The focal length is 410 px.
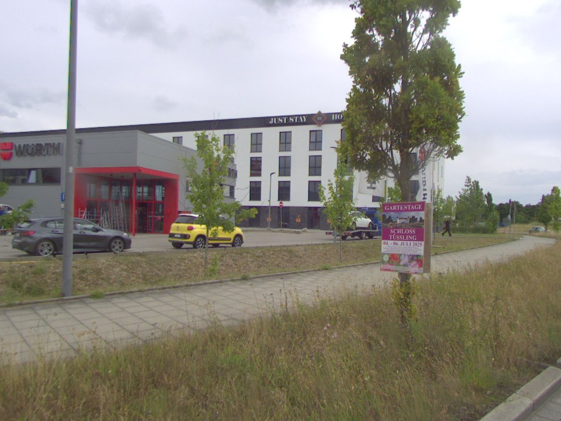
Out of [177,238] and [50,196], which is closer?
[177,238]

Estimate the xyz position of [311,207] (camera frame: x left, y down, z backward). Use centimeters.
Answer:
(-402, -38, -5396)

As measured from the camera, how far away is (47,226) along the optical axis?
1459 cm

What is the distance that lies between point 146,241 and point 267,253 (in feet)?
23.3

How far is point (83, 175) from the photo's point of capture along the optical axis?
2808 cm

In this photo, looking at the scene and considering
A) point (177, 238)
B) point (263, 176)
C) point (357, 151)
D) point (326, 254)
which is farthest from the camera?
point (263, 176)

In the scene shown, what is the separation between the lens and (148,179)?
31123 millimetres

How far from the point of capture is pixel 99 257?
15.3m

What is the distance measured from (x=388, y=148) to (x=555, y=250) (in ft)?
42.2

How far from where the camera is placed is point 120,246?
54.3 ft

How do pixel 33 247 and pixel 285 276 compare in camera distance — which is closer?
pixel 285 276

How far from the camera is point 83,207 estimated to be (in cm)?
2808

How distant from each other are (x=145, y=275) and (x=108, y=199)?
714 inches

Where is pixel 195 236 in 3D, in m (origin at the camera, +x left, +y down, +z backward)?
(3.88, 1.17, -18.74)

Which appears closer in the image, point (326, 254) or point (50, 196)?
point (326, 254)

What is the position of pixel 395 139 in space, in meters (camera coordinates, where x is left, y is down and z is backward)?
(-1.62, -0.96, -5.94)

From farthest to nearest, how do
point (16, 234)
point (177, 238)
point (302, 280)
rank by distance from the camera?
point (177, 238), point (16, 234), point (302, 280)

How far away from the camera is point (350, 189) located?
62.8 feet

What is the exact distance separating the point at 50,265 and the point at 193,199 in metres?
5.14

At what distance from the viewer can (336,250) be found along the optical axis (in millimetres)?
24203

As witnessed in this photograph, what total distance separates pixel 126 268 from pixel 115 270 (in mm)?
406

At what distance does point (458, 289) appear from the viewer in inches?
308

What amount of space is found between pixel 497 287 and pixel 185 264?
1129 centimetres
